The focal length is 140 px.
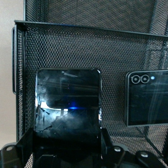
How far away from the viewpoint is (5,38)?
29.2 cm

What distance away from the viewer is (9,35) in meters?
0.291

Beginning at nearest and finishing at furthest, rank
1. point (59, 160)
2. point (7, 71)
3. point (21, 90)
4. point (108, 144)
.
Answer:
point (108, 144), point (59, 160), point (21, 90), point (7, 71)

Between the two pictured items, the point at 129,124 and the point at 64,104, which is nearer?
the point at 64,104

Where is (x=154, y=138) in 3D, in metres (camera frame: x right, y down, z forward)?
(0.136, 0.105, 0.266)

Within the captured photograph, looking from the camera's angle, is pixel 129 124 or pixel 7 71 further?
pixel 7 71

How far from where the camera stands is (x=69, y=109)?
0.149 m

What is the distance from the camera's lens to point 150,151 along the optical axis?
10.14 inches

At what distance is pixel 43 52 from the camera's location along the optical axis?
21.1 cm

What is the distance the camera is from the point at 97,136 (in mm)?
146

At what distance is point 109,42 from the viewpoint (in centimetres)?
31.3

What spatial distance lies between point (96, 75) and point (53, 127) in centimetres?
7.4

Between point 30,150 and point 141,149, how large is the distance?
219 mm

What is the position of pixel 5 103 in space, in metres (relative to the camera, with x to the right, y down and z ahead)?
(-0.191, 0.046, 0.319)

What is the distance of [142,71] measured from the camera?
0.633 feet

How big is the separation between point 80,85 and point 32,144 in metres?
0.079

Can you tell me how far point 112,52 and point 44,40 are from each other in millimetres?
175

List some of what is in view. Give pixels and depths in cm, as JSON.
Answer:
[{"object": "squarish black folded phone", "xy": [151, 98], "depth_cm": 19.8}]
